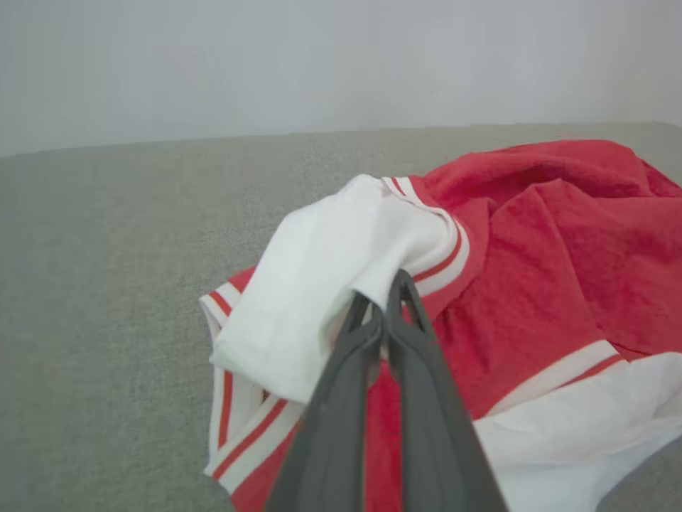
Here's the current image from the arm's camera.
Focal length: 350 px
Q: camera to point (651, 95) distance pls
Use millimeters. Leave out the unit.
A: 646
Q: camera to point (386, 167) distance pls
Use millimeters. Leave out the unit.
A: 288
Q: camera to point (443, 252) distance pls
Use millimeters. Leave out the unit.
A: 132
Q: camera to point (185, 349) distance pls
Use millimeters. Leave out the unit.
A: 164
